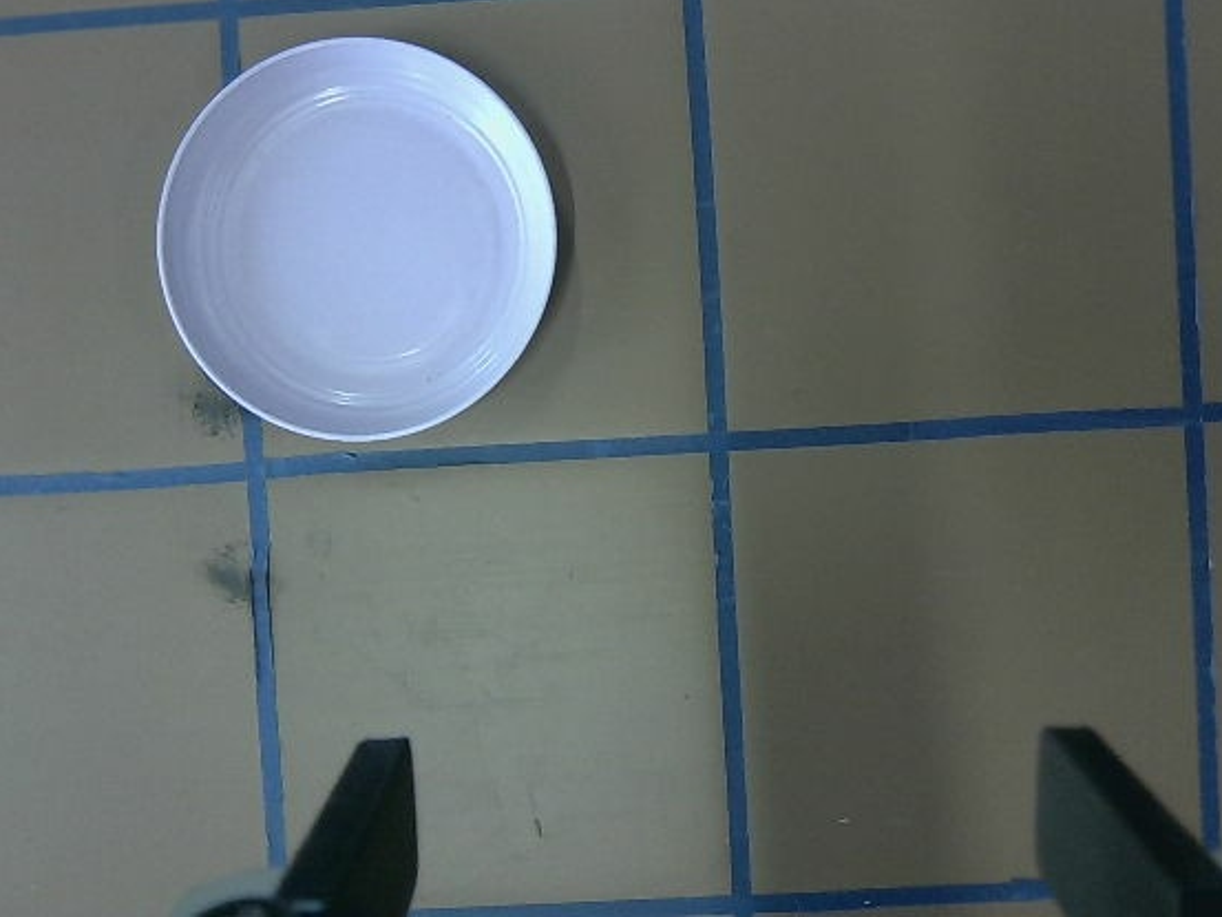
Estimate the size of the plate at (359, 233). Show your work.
Physical span ≈ 20.0 cm
Edge pixels: (356, 38), (356, 440)
Span in the image = 440 − 38 = 402 px
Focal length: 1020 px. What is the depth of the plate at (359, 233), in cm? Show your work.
Distance = focal length × physical span / span in the image = 1020 × 20.0 / 402 = 50.7 cm
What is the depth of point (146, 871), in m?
0.533
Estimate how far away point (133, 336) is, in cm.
53.2
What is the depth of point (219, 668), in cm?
53.2
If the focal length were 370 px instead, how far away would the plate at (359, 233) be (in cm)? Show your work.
Distance = focal length × physical span / span in the image = 370 × 20.0 / 402 = 18.4 cm
